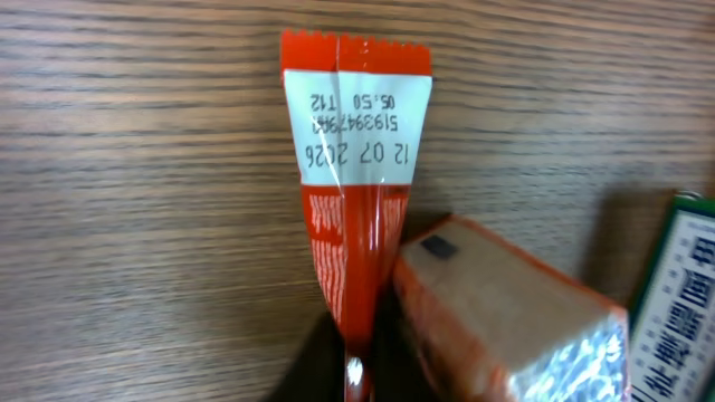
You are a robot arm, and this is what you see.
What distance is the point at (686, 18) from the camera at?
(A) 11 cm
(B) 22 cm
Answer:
A
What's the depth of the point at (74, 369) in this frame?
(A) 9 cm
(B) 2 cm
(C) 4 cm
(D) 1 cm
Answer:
A
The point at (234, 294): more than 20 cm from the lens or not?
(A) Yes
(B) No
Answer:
B
